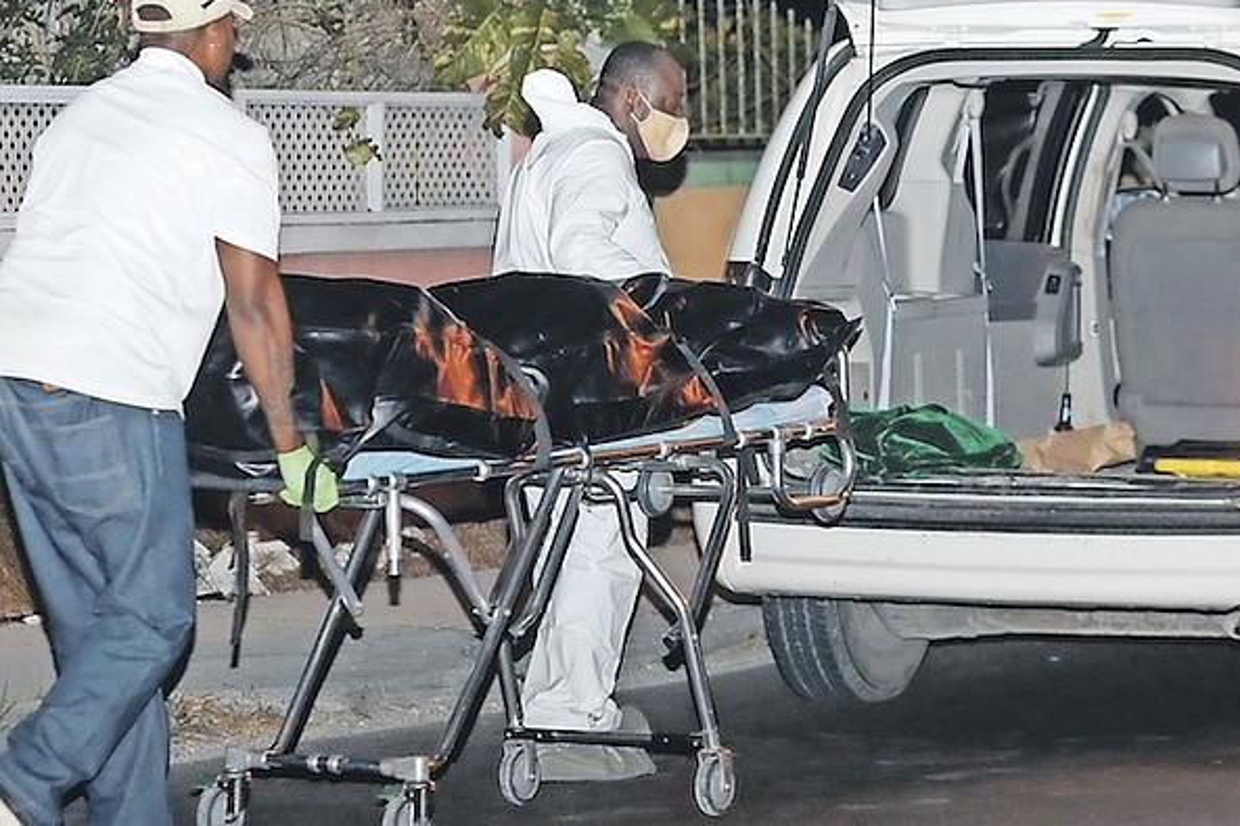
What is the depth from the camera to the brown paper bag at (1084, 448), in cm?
1914.1
